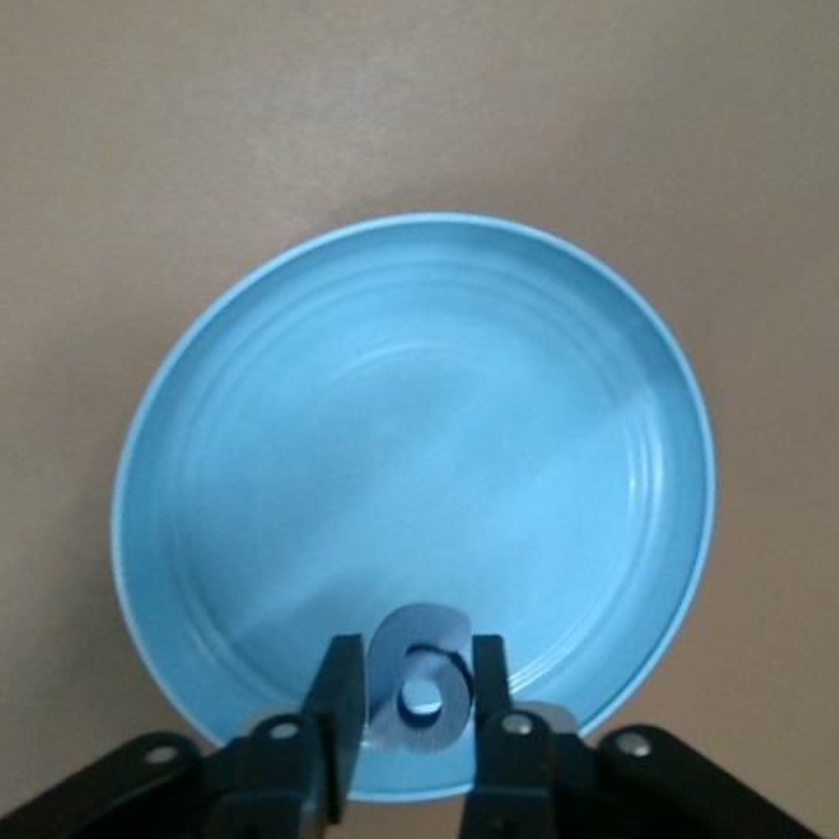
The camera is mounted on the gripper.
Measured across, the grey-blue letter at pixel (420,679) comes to 2.3 centimetres.
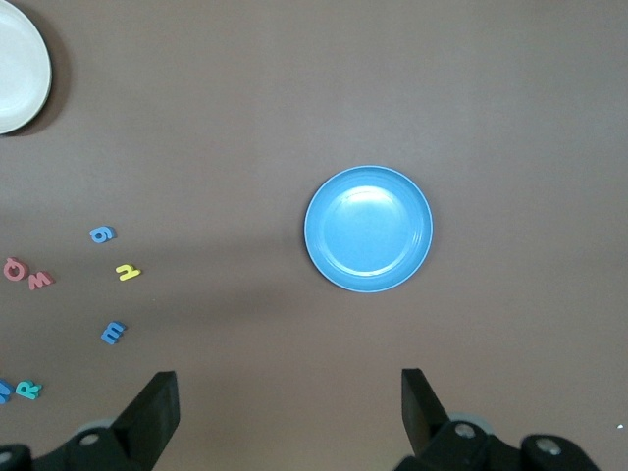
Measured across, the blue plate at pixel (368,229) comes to 19.7 centimetres.
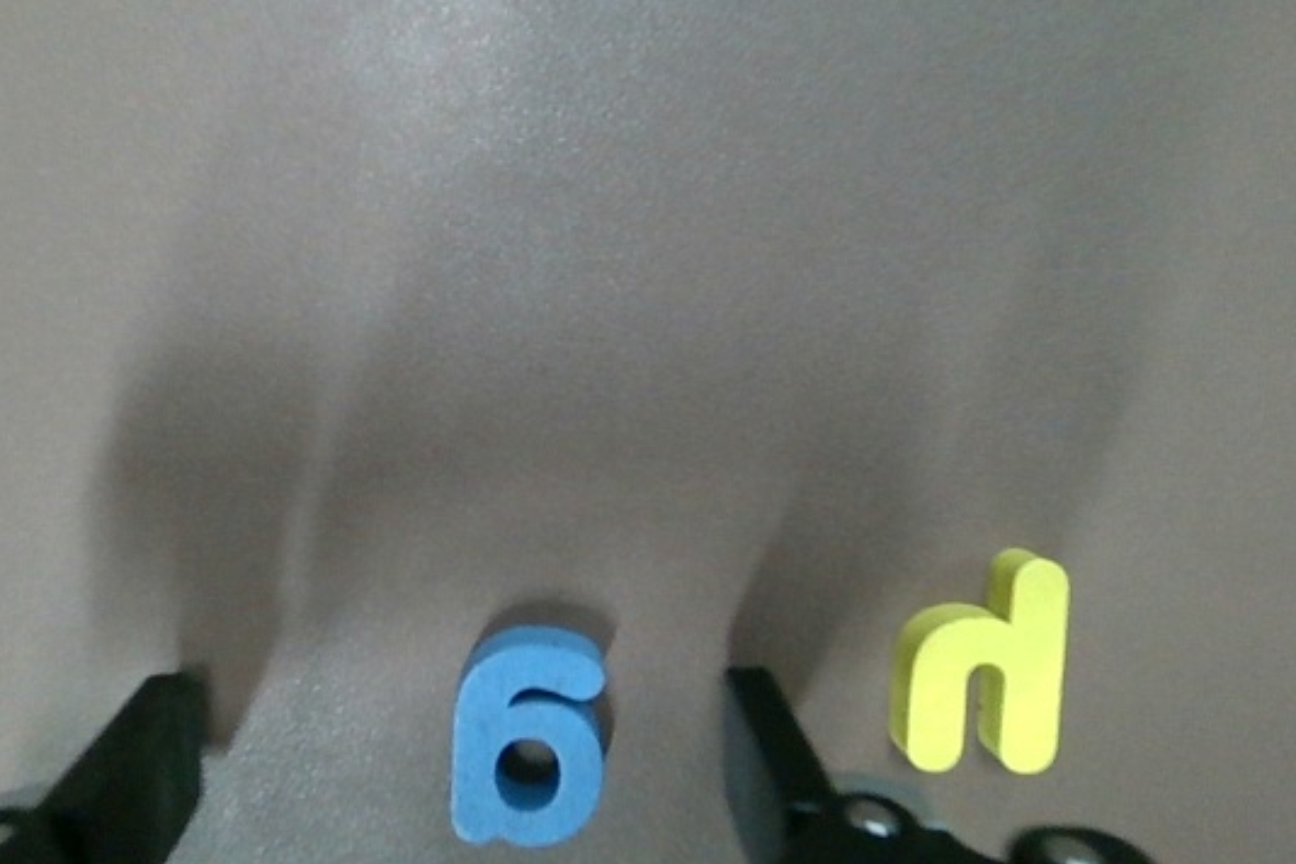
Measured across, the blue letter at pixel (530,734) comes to 2.2 centimetres.
